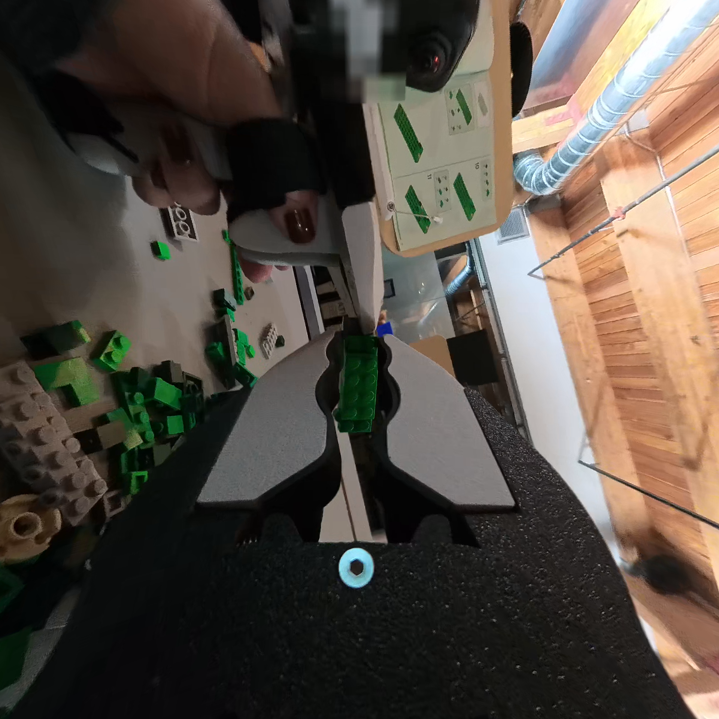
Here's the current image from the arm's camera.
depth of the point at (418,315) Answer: Approximately 3.991 m.
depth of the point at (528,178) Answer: Approximately 2.907 m.
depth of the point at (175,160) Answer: Approximately 0.120 m.
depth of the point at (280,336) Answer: Approximately 0.319 m.
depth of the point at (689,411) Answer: Approximately 2.426 m.
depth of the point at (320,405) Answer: Approximately 0.087 m.
